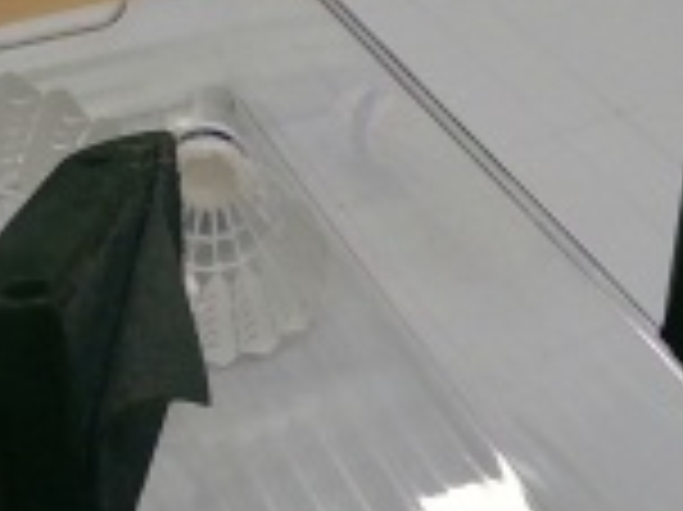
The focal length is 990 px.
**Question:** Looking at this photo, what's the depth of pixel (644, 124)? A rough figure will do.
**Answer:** 0.37 m or so.

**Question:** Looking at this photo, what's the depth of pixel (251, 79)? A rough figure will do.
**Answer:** 0.35 m or so.

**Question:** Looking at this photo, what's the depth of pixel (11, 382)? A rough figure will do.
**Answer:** 0.08 m or so.

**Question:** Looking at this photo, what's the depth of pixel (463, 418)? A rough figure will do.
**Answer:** 0.26 m or so.

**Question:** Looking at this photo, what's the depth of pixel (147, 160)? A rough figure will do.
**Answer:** 0.10 m or so.

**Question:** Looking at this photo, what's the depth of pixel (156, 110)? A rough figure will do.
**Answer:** 0.35 m or so.

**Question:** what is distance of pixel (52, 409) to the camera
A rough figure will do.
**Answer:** About 0.08 m.

